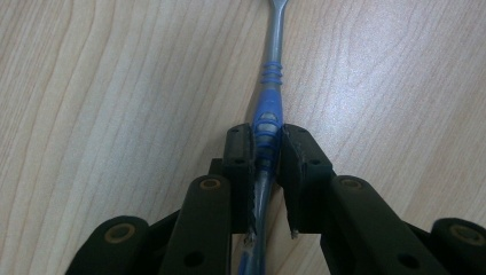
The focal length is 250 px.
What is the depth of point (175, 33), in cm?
10.9
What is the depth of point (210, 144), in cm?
11.3
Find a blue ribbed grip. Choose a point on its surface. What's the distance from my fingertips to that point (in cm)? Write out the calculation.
Where the fingertips would meet: at (265, 142), depth: about 11.2 cm
Blue ribbed grip: at (268, 117), depth: about 9.1 cm
Ahead = object depth - fingertip depth = 9.1 - 11.2 = -2.1 cm
Right of the fingertips: about 0.0 cm
Down from the fingertips: about -0.9 cm
Total distance = sqrt(ahead^2 + right^2 + down^2) = sqrt((-2.1)^2 + 0.0^2 + (-0.9)^2) = 2.3 cm
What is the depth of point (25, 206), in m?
0.118
